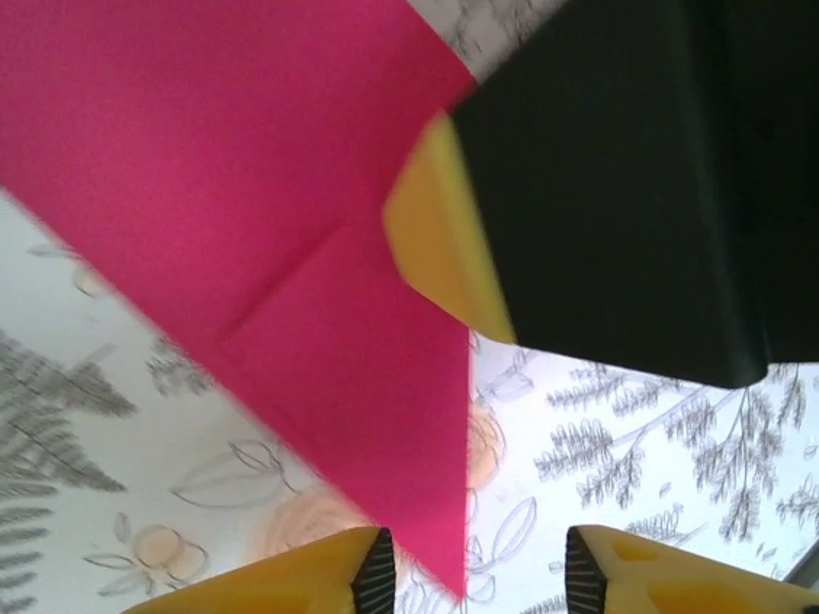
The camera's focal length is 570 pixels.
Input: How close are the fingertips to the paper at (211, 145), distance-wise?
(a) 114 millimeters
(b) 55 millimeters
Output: a
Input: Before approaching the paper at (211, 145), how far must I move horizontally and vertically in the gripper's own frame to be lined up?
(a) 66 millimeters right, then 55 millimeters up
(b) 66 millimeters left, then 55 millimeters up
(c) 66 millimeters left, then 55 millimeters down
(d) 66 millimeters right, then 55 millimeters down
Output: b
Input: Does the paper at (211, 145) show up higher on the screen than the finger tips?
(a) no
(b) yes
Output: b
